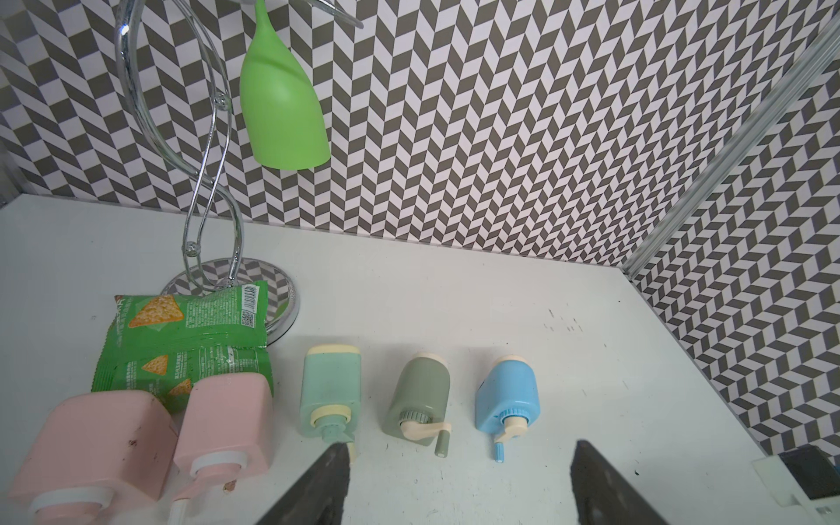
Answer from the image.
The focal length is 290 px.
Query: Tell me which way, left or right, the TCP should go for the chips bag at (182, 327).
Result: Left
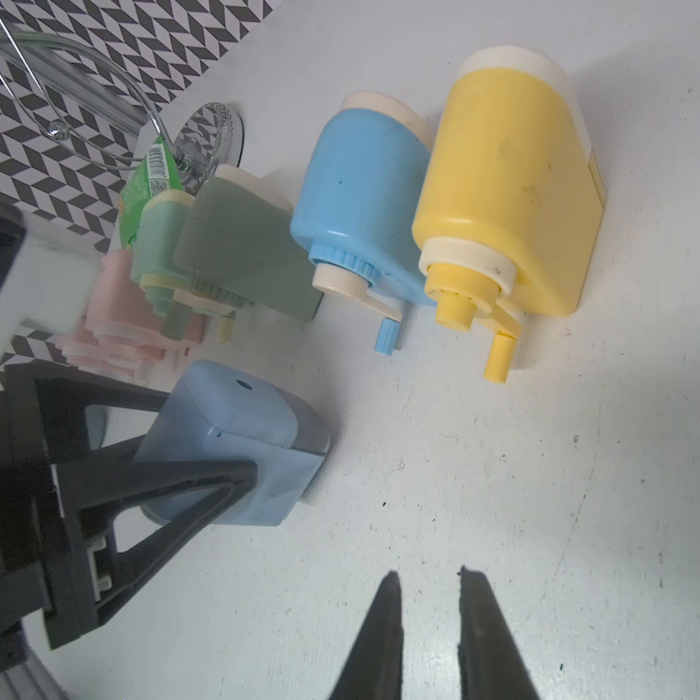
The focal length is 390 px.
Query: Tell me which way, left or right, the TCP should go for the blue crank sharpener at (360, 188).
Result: Left
